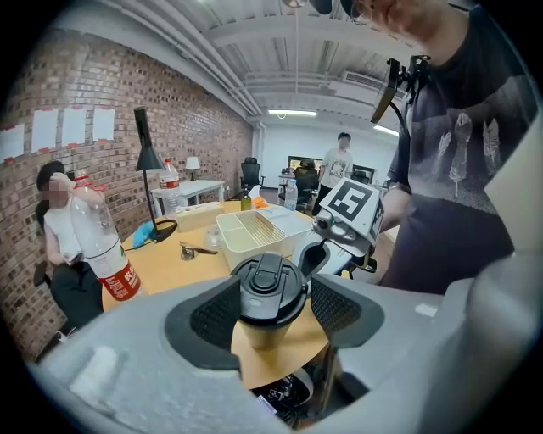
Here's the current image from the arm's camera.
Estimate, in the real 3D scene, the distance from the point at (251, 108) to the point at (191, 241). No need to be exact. 384 centimeters
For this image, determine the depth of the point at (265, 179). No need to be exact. 460 centimeters
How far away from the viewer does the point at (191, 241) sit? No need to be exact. 46 centimeters
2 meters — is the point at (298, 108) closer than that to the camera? no
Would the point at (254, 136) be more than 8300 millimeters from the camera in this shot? no
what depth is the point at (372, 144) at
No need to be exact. 345 centimeters
